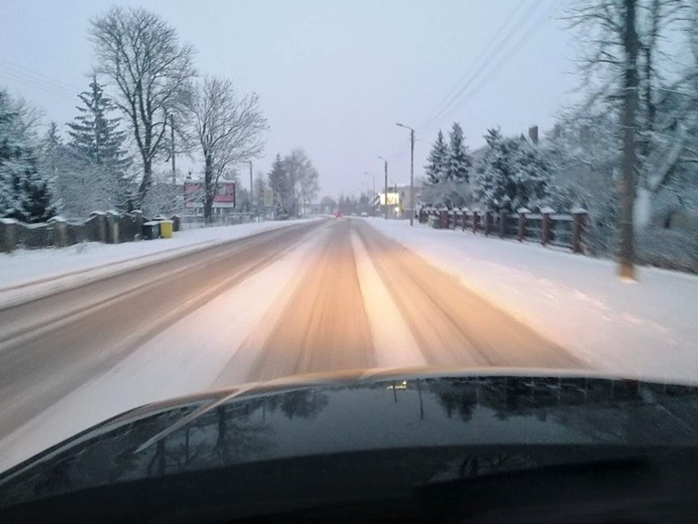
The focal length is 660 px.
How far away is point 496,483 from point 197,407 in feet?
6.34

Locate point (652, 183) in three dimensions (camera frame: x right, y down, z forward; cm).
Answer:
(967, -249, 2085)

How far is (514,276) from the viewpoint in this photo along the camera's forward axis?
54.8ft

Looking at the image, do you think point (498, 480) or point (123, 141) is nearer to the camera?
point (498, 480)

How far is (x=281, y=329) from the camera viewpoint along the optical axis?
960cm

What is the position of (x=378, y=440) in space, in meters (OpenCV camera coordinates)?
(0.13, 0.76, 2.81)

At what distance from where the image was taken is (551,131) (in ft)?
99.0

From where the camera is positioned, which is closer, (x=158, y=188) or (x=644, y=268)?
(x=644, y=268)

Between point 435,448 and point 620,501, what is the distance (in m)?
0.73

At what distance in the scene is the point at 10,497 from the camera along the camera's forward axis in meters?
2.42

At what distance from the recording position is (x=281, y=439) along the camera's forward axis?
2.85 metres

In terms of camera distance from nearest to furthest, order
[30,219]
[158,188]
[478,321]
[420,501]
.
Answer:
[420,501]
[478,321]
[30,219]
[158,188]

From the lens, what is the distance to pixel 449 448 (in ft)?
8.76

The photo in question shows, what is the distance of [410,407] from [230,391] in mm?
1367

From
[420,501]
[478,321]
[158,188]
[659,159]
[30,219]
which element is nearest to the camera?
[420,501]

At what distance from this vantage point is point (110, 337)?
30.2 feet

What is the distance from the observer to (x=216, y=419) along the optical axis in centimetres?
326

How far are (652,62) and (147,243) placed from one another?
25961 mm

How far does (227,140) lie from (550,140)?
38619mm

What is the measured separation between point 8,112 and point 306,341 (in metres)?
30.7

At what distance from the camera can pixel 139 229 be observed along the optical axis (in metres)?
39.5

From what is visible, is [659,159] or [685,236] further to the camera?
[659,159]

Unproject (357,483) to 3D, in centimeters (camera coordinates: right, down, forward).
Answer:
(3, 79, 234)
